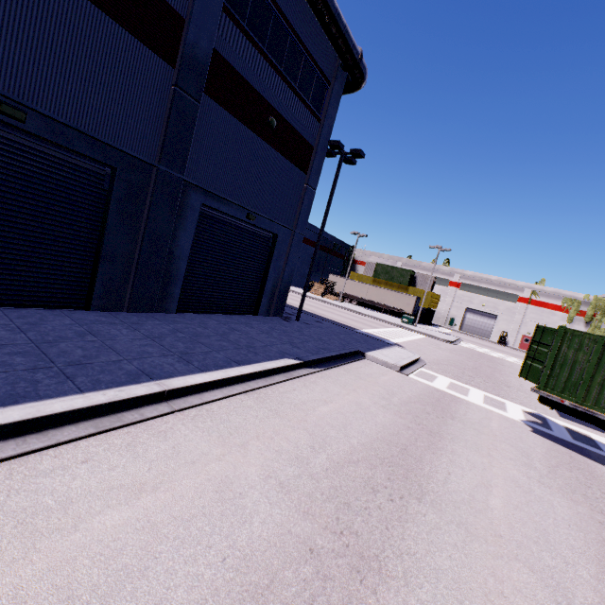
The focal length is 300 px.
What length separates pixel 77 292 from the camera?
30.6 feet

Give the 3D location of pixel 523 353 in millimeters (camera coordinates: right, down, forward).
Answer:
(33862, 7759, 46406)

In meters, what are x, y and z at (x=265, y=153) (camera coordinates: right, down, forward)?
(-1.66, -6.63, 13.47)

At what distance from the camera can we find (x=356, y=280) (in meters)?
55.4

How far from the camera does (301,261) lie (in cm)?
5191

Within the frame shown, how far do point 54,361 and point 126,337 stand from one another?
2.25 m

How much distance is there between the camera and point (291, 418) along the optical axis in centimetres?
663

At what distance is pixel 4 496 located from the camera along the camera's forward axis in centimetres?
324

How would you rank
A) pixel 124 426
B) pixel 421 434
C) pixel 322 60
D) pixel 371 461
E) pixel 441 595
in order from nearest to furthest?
1. pixel 441 595
2. pixel 124 426
3. pixel 371 461
4. pixel 421 434
5. pixel 322 60

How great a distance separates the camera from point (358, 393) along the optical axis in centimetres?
929

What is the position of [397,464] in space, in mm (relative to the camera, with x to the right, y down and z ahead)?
(1868, 3188, 5949)

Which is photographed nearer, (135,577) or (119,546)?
(135,577)

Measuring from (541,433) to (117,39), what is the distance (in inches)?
691

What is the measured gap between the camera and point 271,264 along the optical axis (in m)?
16.0

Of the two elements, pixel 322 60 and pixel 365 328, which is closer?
pixel 322 60

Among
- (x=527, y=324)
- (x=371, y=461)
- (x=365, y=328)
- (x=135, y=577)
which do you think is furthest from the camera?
(x=527, y=324)

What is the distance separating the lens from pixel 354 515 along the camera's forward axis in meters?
4.33

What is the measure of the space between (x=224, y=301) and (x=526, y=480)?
12.3 meters

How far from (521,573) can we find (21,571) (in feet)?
19.0

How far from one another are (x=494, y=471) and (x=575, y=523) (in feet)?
4.64

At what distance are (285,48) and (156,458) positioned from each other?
15.7 m

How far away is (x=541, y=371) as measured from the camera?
974cm

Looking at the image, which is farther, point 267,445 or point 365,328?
point 365,328
